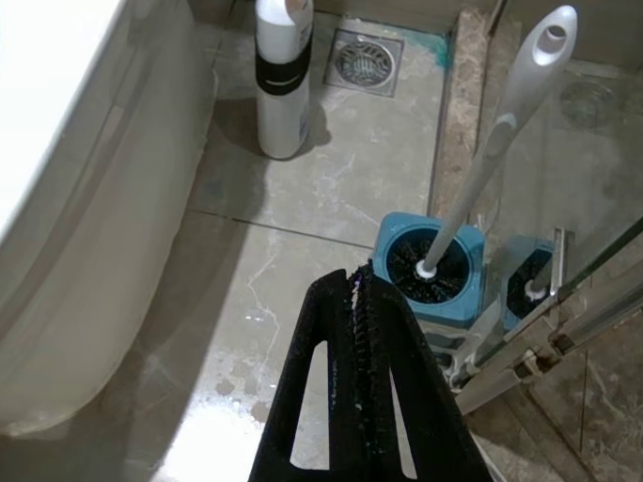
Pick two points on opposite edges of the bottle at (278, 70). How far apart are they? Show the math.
Real size: about 5.7 cm
Endpoints: (256, 70), (308, 70)
Size in the image = 308 - 256 = 52 px
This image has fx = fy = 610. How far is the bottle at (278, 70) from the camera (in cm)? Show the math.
Distance from the camera = focal length * real size / size in the image = 610 * 5.7 / 52 = 66.9 cm
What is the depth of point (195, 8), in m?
0.881
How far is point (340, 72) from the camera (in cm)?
85.4
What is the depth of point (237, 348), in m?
0.718
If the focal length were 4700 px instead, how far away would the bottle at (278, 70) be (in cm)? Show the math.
Distance from the camera = focal length * real size / size in the image = 4700 * 5.7 / 52 = 515.2 cm
